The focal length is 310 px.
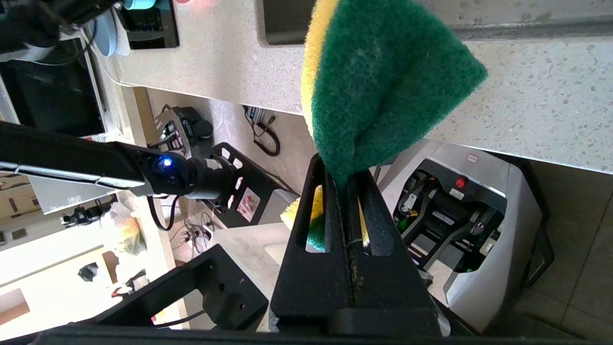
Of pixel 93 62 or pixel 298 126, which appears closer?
pixel 93 62

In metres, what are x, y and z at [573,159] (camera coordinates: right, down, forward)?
(0.229, -0.013, 0.263)

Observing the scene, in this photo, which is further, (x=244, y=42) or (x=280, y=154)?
(x=280, y=154)

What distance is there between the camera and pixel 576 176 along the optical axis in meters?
0.906

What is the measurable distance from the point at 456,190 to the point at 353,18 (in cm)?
98.4

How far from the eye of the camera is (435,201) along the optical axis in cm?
104.0

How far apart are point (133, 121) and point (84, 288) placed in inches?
171.18

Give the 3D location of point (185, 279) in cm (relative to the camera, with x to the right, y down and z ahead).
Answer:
(-12.6, 10.8, 31.9)

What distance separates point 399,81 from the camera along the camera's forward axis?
98 millimetres

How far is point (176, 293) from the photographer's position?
1.042 ft

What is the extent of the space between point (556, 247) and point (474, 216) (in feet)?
0.978

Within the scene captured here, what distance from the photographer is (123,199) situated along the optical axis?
1.508 meters

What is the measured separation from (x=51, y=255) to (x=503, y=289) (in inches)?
133.07

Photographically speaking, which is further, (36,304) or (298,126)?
(36,304)

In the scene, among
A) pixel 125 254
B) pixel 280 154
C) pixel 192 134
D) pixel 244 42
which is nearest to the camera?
pixel 244 42

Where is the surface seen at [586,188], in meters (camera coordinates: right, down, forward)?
(0.826, 0.040, 0.904)

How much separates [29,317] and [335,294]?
17.502 feet

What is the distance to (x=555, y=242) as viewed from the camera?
0.999m

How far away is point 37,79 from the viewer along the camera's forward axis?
108.5 cm

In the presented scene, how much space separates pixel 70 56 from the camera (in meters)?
1.116

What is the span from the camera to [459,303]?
3.357ft

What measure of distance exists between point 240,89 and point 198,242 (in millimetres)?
3005

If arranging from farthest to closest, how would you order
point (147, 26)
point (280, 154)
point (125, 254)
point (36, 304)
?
point (36, 304) → point (280, 154) → point (125, 254) → point (147, 26)
